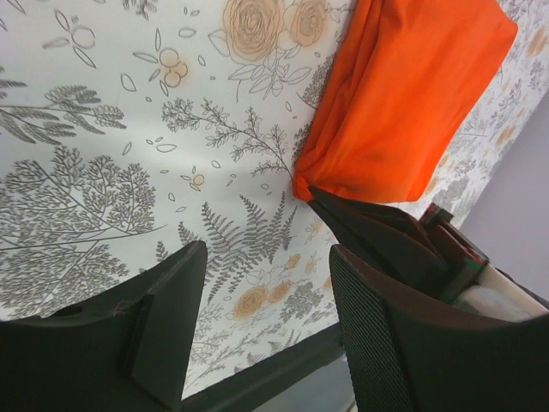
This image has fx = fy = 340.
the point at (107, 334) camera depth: 62 mm
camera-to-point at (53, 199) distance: 156 mm
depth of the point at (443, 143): 375 mm
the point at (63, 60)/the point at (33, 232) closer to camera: the point at (63, 60)
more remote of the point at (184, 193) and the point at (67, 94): the point at (184, 193)
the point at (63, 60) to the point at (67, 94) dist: 13 mm
